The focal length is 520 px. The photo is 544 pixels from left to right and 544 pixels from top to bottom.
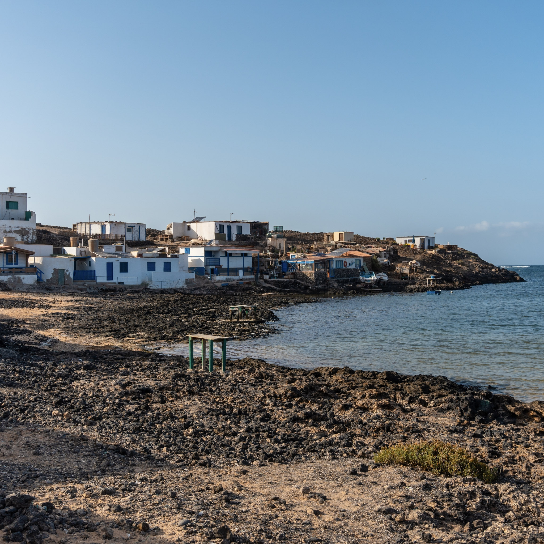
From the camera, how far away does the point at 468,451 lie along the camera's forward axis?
397 inches

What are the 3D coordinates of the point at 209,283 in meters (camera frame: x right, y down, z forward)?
(-6.91, 1.30, 56.91)

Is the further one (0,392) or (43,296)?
(43,296)

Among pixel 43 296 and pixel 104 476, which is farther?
pixel 43 296

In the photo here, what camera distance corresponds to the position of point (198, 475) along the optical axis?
8.62 meters

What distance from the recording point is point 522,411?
1341cm

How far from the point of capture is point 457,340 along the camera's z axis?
28109mm

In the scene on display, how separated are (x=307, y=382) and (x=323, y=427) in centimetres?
386

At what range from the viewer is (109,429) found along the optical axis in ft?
35.6

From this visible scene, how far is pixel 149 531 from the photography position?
626 cm

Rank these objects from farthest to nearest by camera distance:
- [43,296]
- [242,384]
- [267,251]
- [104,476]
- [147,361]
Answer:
[267,251]
[43,296]
[147,361]
[242,384]
[104,476]

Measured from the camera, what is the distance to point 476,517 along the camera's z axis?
277 inches

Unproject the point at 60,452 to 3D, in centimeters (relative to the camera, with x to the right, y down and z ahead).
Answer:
(-379, 322, 925)

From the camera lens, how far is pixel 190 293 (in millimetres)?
52031

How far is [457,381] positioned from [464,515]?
12.1 metres

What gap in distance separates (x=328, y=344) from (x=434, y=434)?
1462 centimetres

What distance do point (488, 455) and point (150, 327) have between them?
2261 cm

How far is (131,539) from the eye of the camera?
6035mm

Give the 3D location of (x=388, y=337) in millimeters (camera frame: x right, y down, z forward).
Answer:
(6442, 3615, 28688)

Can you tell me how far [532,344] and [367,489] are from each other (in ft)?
71.8

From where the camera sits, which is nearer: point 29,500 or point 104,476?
point 29,500

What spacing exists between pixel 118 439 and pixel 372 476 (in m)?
5.00

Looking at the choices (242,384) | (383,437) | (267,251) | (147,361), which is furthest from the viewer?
(267,251)
